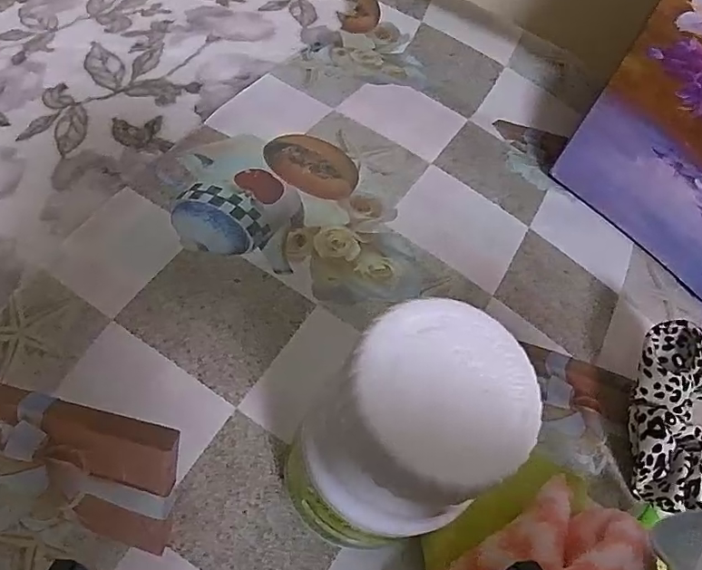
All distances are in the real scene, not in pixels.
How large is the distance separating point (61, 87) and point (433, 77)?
24.6 centimetres

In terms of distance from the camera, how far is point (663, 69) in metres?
0.28

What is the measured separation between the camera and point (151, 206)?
0.865ft

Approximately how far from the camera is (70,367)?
8.28 inches

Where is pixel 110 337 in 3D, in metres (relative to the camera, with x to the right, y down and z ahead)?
(-0.103, 0.020, 0.222)

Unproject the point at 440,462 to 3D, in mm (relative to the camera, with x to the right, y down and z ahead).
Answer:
(21, 39, 119)

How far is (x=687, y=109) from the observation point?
280mm

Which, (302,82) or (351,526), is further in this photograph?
(302,82)

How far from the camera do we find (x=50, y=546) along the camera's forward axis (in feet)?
0.56

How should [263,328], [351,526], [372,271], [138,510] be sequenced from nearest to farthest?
[351,526], [138,510], [263,328], [372,271]

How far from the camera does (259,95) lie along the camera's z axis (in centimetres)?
32.5

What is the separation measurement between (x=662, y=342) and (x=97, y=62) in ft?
1.21

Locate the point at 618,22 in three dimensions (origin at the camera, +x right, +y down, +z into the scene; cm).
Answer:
(20.2, -21.0, 35.6)

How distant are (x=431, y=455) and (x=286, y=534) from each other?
10.4 centimetres

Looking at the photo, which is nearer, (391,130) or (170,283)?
(170,283)

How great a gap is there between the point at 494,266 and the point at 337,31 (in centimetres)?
22.0

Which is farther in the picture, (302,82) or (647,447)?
(302,82)

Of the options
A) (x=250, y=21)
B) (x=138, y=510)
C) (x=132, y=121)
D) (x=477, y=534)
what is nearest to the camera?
(x=138, y=510)

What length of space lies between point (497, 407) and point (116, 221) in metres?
0.20

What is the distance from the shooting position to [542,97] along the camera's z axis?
0.37m

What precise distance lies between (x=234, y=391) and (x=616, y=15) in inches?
14.95

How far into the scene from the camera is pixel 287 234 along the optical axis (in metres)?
0.27

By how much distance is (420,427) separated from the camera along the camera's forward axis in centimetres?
12.2
